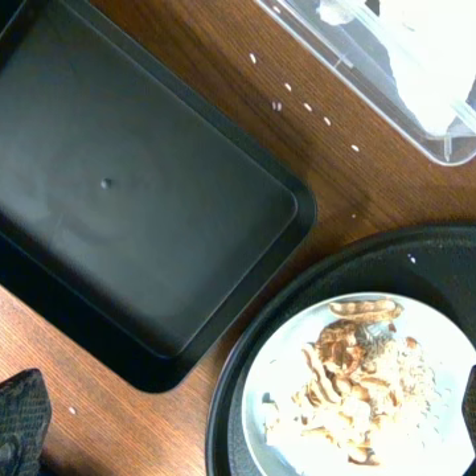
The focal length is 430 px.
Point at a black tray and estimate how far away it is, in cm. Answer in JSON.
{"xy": [45, 147], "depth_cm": 32.3}
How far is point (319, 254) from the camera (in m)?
0.332
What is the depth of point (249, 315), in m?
0.338
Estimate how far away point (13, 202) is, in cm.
32.9
